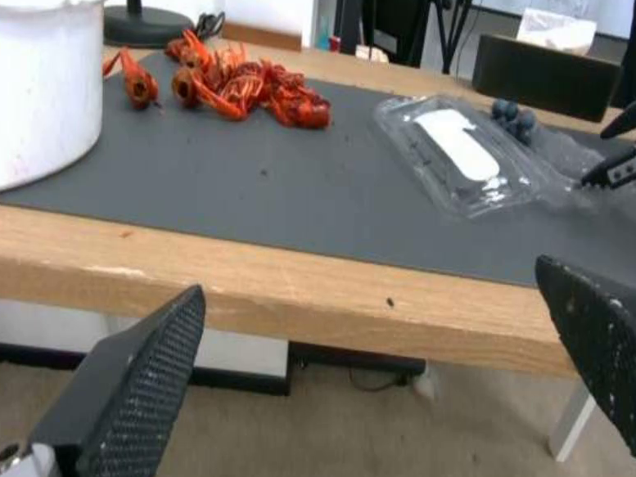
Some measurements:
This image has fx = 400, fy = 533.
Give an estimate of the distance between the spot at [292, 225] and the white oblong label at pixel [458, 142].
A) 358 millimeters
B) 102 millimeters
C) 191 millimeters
C
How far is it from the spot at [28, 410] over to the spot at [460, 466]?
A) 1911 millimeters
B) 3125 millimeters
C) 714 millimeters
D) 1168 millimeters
D
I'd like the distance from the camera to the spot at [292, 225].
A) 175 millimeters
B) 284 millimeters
B
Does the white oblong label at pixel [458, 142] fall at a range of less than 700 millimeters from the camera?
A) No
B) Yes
B
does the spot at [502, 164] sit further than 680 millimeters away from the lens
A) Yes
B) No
B
